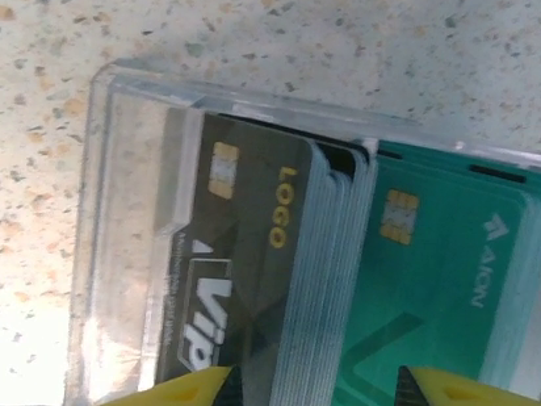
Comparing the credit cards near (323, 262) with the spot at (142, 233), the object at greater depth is the spot at (142, 233).
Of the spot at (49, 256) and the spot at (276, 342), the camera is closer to the spot at (276, 342).
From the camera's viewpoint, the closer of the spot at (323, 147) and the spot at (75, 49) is the spot at (323, 147).
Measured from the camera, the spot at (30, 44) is 4.8 in away.
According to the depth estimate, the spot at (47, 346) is 5.6 in from the camera.
